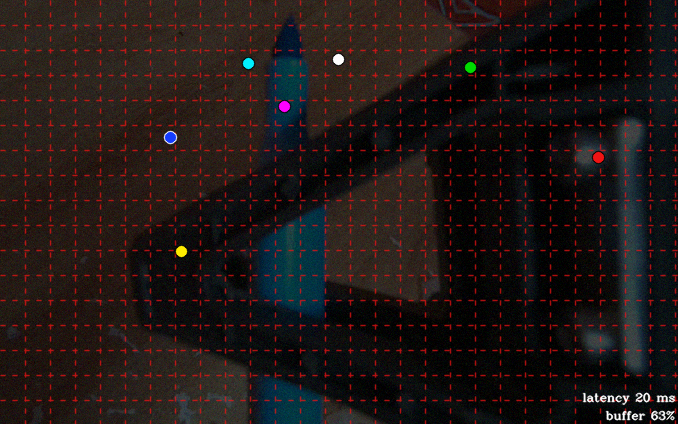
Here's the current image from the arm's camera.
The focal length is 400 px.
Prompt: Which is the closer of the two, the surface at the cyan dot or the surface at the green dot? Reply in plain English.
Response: Going with the surface at the green dot.

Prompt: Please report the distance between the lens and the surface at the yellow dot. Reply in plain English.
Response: 0.073 metres, roughly.

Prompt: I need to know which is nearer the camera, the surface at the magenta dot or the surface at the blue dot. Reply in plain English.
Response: The surface at the magenta dot sits closer.

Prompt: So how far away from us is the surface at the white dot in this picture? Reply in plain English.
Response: 0.399 metres or so.

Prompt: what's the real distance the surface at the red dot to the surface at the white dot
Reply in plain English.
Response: 0.369 metres or so.

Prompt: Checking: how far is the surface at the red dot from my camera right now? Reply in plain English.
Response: Around 0.056 metres.

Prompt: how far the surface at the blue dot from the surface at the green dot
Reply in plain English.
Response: The distance is about 0.271 metres.

